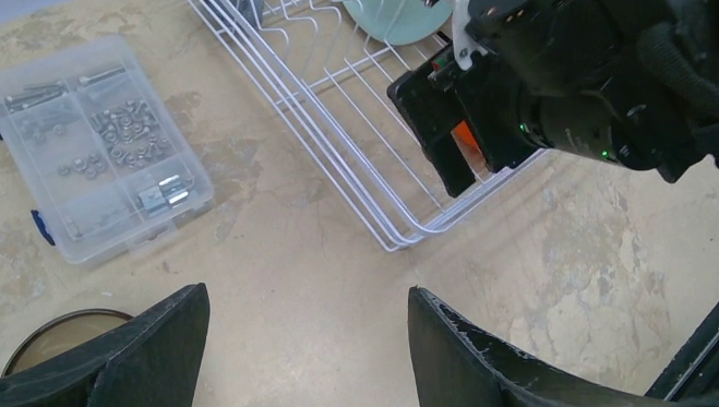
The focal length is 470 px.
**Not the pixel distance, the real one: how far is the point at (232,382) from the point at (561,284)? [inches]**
approx. 13.5 inches

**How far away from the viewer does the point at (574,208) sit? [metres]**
approx. 0.548 metres

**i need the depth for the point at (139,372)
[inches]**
approx. 3.5 inches

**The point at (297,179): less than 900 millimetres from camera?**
yes

